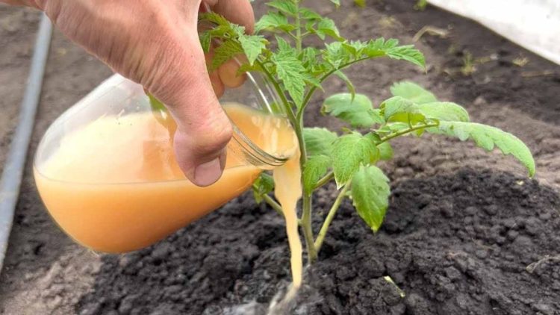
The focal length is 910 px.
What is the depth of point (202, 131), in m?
0.433
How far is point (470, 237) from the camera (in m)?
0.645
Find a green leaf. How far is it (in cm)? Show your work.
Position in the image: (488, 139)
Opposite edges: (440, 122), (534, 160)
Size in pixels = √((534 - 440)² + (160 - 122)²) = 101 px
Real size ≈ 5.7 cm
Depth = focal length × real size / size in pixels = 910 × 5.7 / 101 = 51.4 cm
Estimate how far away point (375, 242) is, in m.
0.642
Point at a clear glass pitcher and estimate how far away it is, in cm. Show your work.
Position in the image: (128, 160)
Opposite edges: (38, 187), (291, 131)
Size in pixels = √((291 - 38)² + (187 - 131)²) = 259 px
Real size ≈ 14.8 cm
Depth = focal length × real size / size in pixels = 910 × 14.8 / 259 = 52.0 cm
